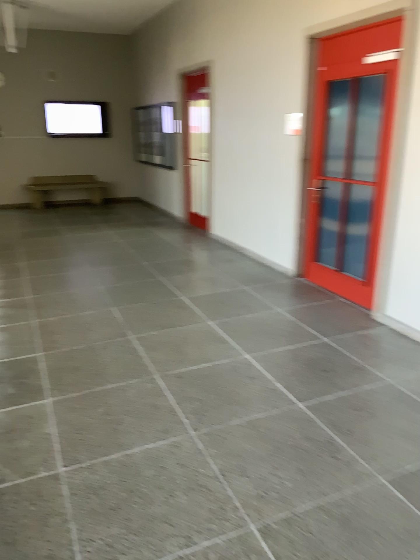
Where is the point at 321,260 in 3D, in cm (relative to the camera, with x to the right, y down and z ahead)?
(120, -14, 495)

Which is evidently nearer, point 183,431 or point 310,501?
point 310,501

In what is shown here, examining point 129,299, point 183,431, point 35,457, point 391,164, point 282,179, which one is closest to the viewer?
point 35,457

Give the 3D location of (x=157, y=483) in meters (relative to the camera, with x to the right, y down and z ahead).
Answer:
(-0.24, 0.97, 2.16)

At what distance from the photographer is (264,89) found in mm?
4855

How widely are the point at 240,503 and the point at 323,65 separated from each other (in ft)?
12.8

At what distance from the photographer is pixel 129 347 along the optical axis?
349 cm

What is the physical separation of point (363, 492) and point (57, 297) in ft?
10.9

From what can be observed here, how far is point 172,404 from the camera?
9.10ft

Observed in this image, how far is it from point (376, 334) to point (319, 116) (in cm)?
218

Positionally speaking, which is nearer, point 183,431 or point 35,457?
point 35,457

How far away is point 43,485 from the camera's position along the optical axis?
2.15 meters

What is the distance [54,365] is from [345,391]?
76.9 inches

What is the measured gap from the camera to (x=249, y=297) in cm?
449

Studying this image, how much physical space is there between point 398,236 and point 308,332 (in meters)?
1.06

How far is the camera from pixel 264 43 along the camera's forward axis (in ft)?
15.5

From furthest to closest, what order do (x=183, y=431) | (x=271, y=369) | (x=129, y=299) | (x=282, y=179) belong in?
(x=282, y=179), (x=129, y=299), (x=271, y=369), (x=183, y=431)

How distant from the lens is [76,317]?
4.03m

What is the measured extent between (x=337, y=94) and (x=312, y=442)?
3276 millimetres

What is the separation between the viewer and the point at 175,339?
3.64m

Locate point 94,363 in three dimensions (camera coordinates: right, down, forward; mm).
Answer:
(-805, 625, 3256)

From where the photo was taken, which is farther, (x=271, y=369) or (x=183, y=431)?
(x=271, y=369)

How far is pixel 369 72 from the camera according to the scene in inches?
150
